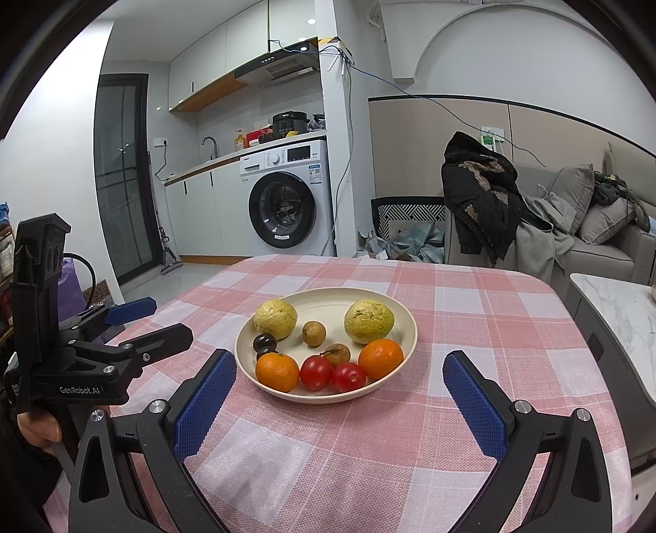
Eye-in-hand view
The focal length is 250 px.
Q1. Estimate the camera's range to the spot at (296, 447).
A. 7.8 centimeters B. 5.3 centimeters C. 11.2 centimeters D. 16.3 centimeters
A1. D

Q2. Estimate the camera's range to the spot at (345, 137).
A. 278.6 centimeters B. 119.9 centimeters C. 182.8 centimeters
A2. B

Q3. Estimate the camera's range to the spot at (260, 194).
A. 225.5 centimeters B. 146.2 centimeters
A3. B

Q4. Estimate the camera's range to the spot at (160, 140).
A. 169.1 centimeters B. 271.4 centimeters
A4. A

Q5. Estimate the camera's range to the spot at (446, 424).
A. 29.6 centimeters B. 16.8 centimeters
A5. B

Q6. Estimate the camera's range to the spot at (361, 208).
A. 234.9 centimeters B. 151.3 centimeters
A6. B

